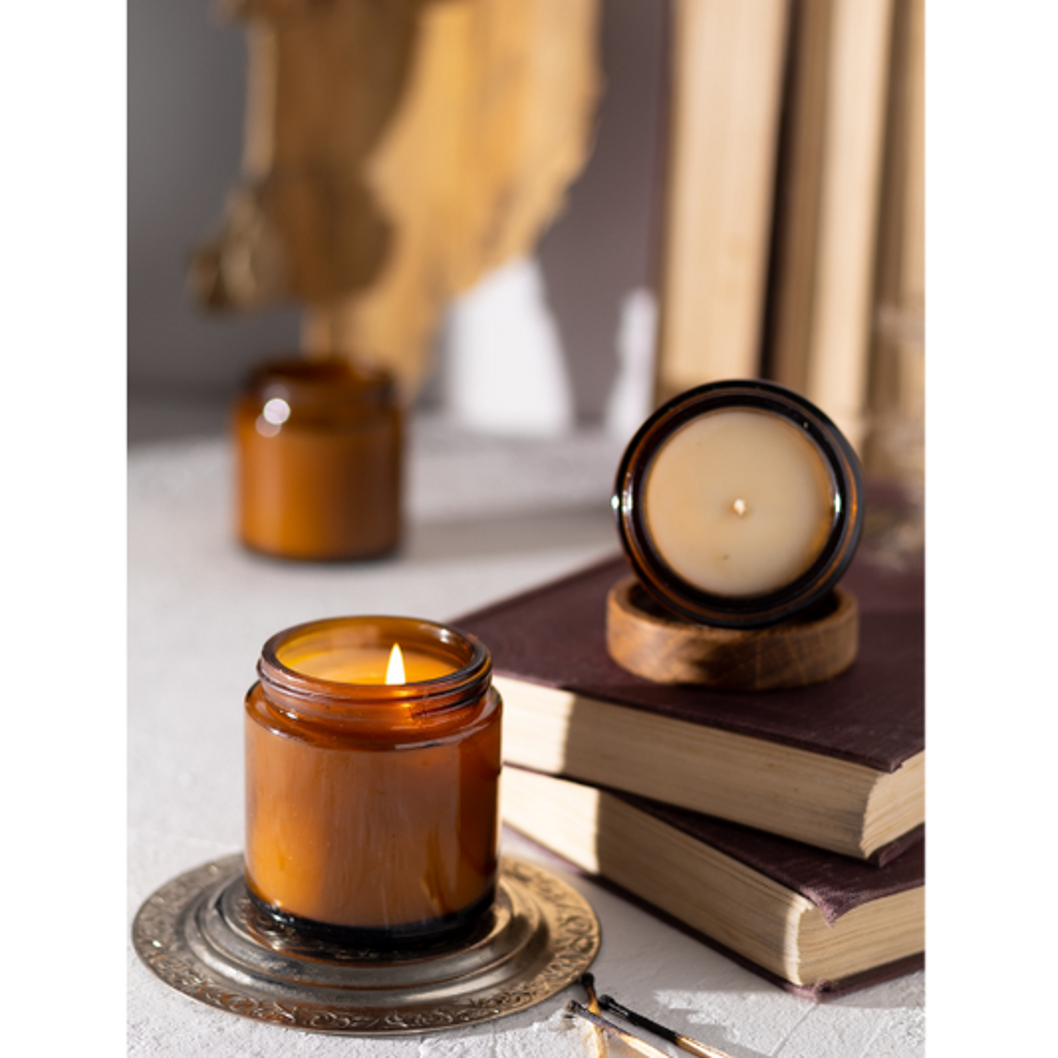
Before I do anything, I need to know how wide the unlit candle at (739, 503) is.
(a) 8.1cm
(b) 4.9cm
b
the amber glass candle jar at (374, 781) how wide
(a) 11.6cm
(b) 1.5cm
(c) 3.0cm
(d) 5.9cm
d
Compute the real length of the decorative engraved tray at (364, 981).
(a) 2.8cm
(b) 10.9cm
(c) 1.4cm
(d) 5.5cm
b
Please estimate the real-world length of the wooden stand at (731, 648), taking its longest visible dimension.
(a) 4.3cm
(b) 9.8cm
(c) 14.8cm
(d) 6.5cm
d
